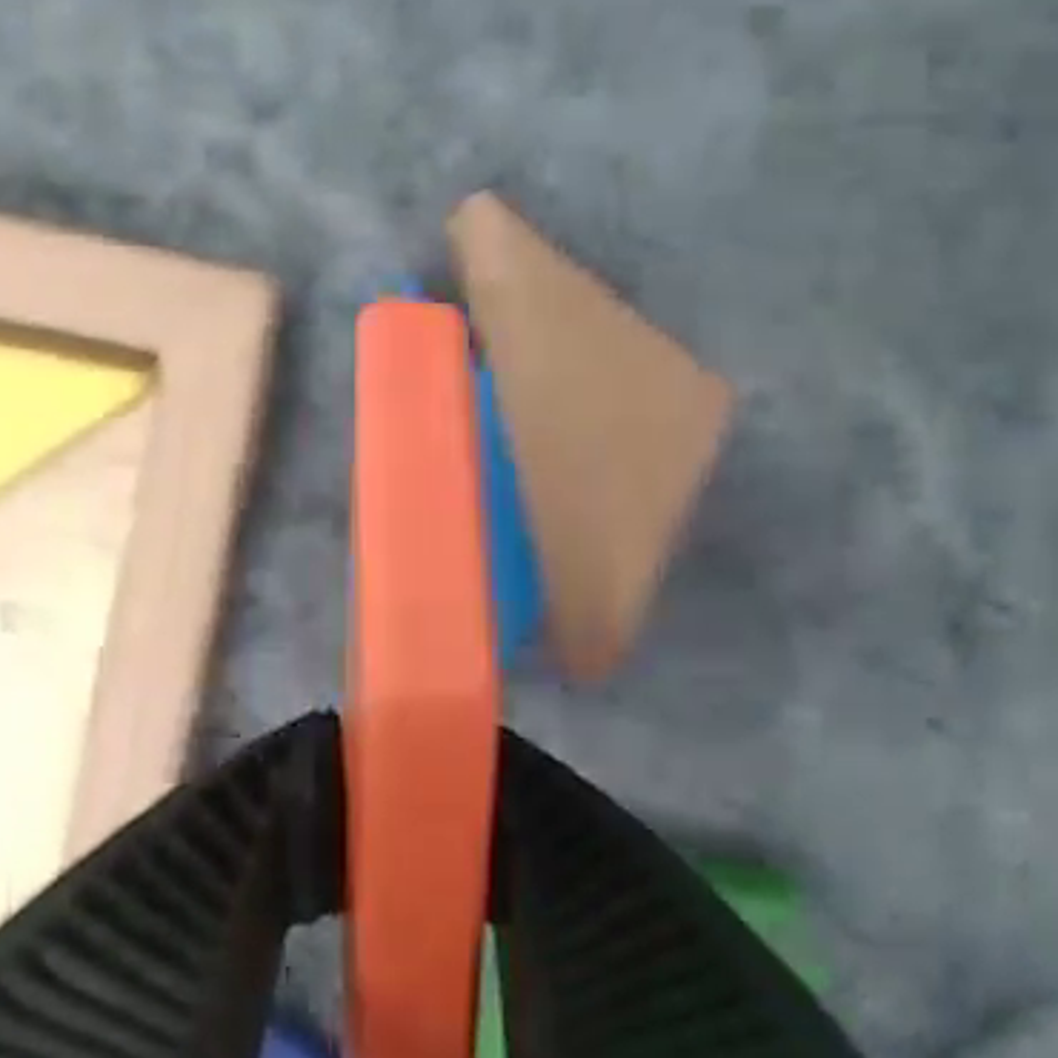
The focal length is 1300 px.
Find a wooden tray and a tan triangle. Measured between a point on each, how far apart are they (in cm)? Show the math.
Wooden tray: pixel (198, 481), depth ~ 13.3 cm
Tan triangle: pixel (610, 427), depth ~ 13.2 cm
Offset in the image plane ~ 4.3 cm
Depth offset = 13.3 - 13.2 = 0.1 cm
Distance = sqrt(offset in the image plane**2 + depth offset**2) = sqrt(4.3**2 + 0.1**2) = 4.3 cm
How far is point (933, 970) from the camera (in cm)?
15.1
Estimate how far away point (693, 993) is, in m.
0.090
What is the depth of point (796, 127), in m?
0.136
